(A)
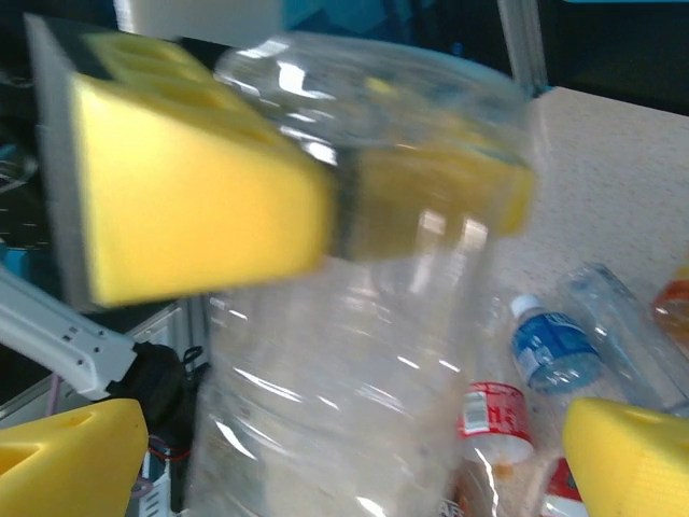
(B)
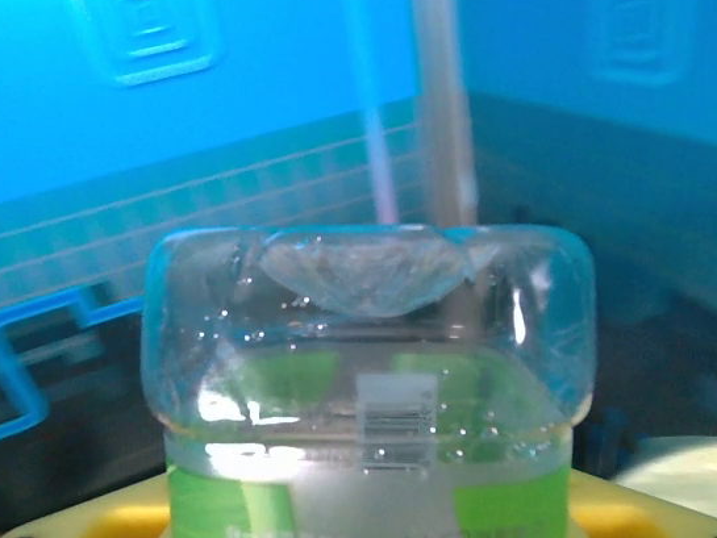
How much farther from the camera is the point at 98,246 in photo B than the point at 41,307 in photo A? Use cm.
14.8 cm
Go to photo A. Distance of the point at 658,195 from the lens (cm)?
approx. 49.2 cm
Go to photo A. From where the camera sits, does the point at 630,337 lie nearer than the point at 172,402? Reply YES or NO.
YES
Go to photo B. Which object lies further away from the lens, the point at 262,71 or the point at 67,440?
the point at 67,440
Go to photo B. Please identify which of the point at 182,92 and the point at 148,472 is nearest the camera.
the point at 182,92
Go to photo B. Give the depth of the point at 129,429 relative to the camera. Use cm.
approx. 64.8 cm
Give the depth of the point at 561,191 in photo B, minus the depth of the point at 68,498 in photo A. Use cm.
38.7 cm
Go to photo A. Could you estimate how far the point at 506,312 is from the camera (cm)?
approx. 47.2 cm
